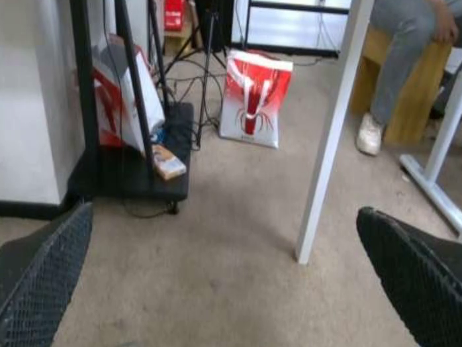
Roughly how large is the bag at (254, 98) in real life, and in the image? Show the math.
True size ~ 26.2 cm
Edges: (224, 93), (280, 103)
Apparent size = sqrt((280 - 224)**2 + (103 - 93)**2) = 57 px
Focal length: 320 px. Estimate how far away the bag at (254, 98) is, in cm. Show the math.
Depth = focal length * true size / apparent size = 320 * 26.2 / 57 = 147.1 cm
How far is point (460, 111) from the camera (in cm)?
122.7
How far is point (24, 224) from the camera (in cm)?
107.6
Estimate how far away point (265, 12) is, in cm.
276.0
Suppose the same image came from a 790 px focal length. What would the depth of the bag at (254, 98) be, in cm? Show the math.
Depth = focal length * true size / apparent size = 790 * 26.2 / 57 = 363.1 cm
